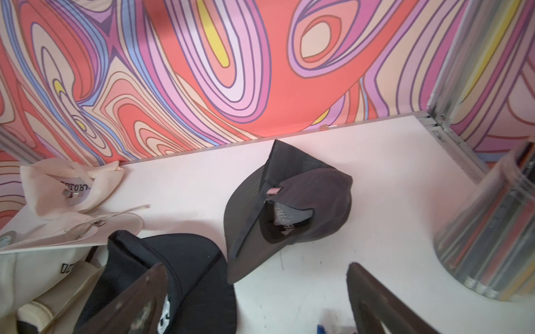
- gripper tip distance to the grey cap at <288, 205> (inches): 5
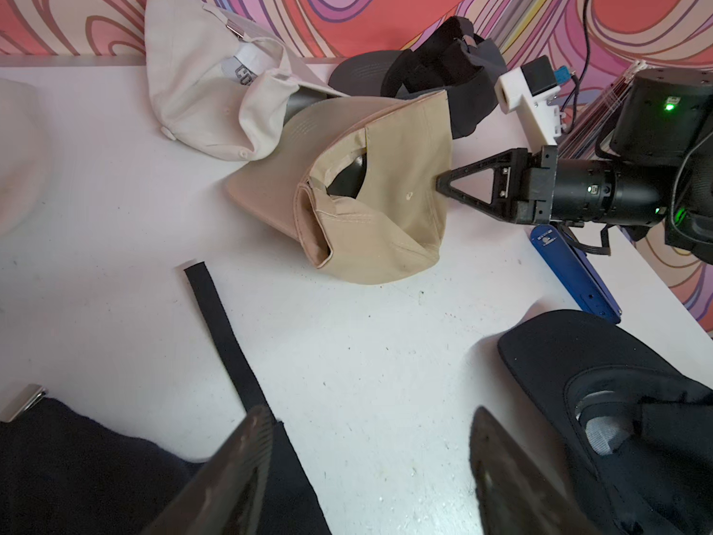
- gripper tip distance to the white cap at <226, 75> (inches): 15
